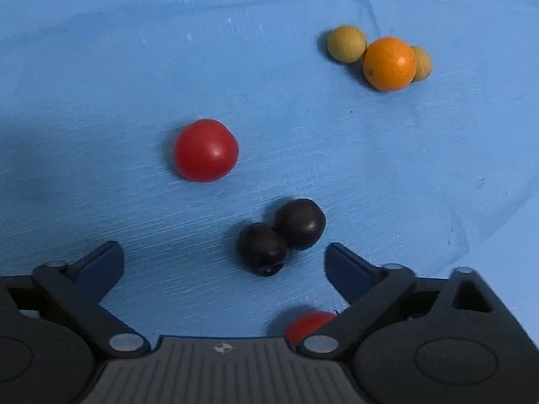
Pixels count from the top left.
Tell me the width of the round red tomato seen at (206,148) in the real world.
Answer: 3.1 centimetres.
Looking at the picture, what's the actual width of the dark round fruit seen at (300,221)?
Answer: 2.4 centimetres.
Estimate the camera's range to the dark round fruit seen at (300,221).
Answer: 15.8 centimetres.
